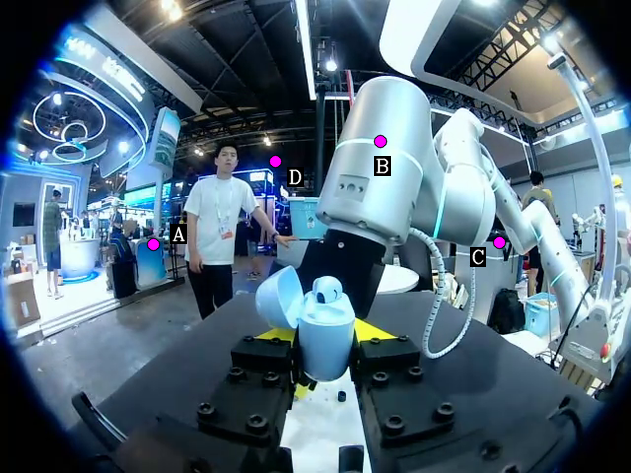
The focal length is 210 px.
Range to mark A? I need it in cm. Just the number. 227.0
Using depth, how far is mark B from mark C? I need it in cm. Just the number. 195.7
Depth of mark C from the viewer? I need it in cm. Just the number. 138.9
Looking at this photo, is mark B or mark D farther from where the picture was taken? mark D
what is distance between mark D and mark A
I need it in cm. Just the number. 431.6
